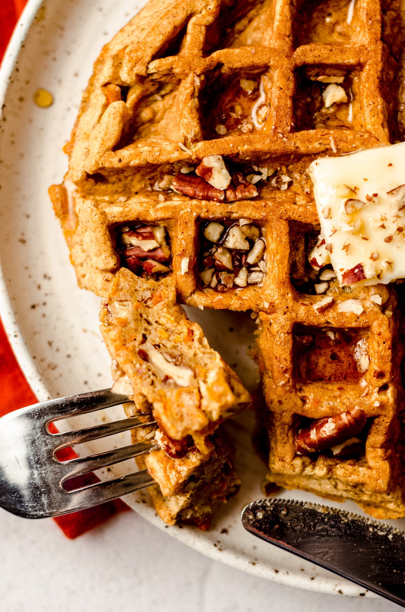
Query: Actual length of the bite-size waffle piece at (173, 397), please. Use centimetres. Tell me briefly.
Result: About 5.9 cm.
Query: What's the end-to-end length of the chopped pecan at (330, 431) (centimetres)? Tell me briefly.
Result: It's about 1.7 cm long.
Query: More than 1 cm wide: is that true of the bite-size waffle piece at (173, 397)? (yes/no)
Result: yes
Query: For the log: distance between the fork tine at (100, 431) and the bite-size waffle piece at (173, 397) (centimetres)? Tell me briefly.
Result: 2.9 cm or so.
